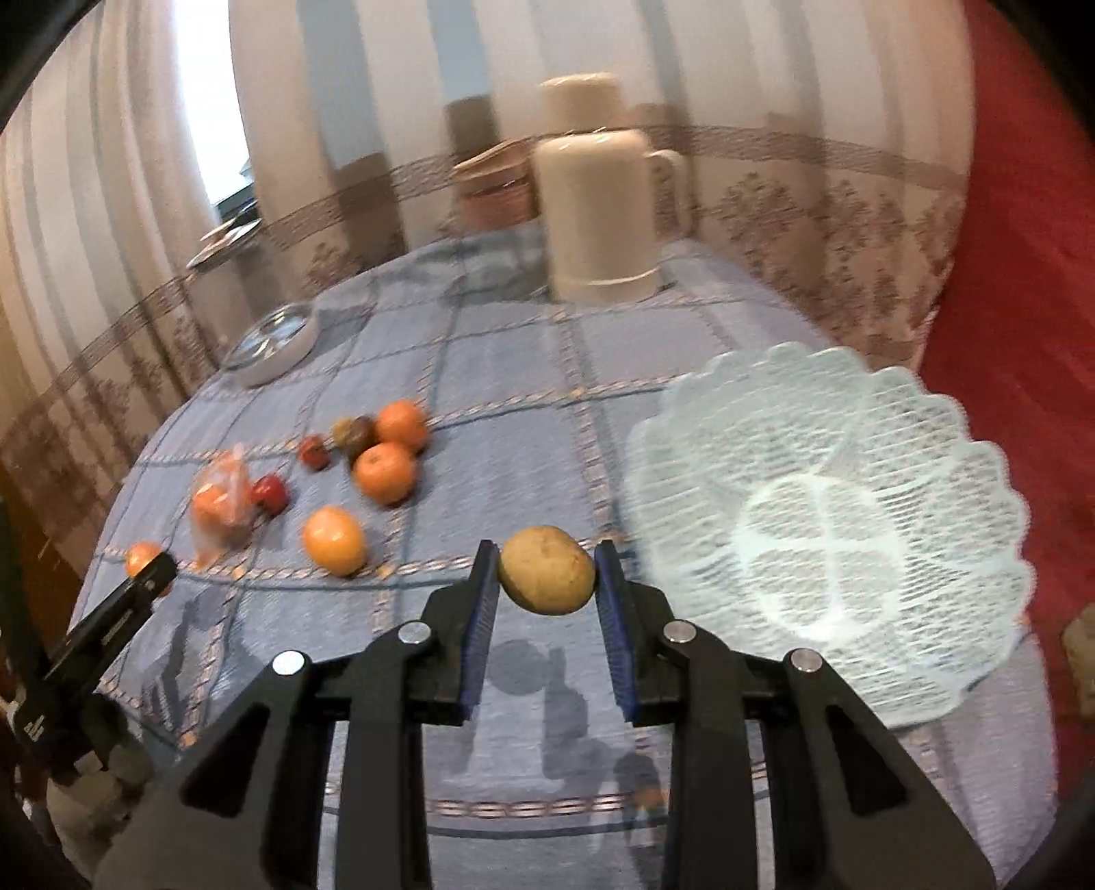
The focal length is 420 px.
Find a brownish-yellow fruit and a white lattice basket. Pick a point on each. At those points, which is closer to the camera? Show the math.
Brownish-yellow fruit: at (545, 569), depth ≈ 10.9 cm
White lattice basket: at (804, 498), depth ≈ 20.6 cm
Depths: 10.9 < 20.6
Closer: brownish-yellow fruit
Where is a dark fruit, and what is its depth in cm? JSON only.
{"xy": [313, 455], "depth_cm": 29.3}
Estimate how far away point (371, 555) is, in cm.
23.4
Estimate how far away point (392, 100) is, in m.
0.40
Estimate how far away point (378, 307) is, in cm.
51.9
